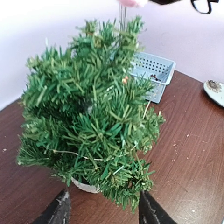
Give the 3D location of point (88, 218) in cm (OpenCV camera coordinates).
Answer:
(-4.2, 20.1, 24.9)

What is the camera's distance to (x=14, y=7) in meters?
0.355

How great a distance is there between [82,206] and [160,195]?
0.160 metres

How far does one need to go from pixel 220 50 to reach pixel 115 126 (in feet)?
2.339

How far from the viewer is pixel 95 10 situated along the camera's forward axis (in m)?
0.621

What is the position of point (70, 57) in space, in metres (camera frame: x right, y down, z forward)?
(-0.035, -0.047, 0.127)

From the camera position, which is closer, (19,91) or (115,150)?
(115,150)

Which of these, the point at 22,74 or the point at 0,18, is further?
the point at 22,74

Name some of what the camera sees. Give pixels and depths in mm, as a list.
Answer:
- tree (90, 112): 132 mm

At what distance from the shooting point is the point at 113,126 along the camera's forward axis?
128 millimetres

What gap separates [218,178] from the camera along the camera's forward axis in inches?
12.21

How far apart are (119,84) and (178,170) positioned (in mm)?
291

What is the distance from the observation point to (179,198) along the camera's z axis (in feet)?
0.922

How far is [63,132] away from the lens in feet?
0.450

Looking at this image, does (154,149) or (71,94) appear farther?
(154,149)

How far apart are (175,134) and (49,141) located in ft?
1.199

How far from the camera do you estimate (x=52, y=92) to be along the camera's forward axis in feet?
0.394

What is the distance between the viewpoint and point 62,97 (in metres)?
0.124
